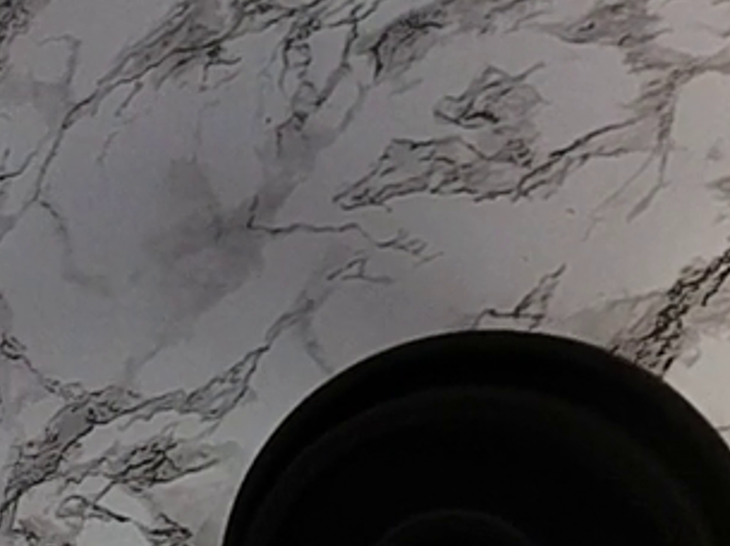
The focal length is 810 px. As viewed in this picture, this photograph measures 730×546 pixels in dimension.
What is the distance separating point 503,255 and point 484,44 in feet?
0.222

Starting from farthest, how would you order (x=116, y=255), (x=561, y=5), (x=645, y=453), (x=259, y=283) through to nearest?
(x=116, y=255) → (x=259, y=283) → (x=561, y=5) → (x=645, y=453)

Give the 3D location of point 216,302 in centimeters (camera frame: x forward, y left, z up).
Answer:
(26.6, 4.9, -1.0)

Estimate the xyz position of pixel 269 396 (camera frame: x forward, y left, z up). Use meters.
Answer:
(0.255, 0.031, -0.039)

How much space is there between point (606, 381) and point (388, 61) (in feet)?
0.562

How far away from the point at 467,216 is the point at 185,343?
0.104 metres

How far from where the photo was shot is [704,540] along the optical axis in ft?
0.322

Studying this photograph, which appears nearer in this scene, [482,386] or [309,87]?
[482,386]

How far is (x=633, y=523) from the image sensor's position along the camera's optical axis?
0.329ft

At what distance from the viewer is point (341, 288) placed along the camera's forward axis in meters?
0.251

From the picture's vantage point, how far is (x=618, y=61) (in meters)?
0.229

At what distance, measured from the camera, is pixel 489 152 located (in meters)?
0.240

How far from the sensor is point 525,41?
0.240m

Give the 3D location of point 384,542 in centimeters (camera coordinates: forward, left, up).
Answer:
(10.9, -0.2, -3.8)

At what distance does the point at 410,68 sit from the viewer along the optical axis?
0.830ft

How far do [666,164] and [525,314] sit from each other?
0.198ft

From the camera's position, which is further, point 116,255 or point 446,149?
point 116,255

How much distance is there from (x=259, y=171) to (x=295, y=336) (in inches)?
2.22

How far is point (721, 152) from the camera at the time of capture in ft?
0.704

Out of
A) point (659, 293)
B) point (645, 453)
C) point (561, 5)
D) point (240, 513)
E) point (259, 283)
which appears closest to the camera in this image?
point (645, 453)

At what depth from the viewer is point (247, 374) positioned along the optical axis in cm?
25.9

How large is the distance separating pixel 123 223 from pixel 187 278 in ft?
0.119

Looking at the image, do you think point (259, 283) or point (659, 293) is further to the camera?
point (259, 283)
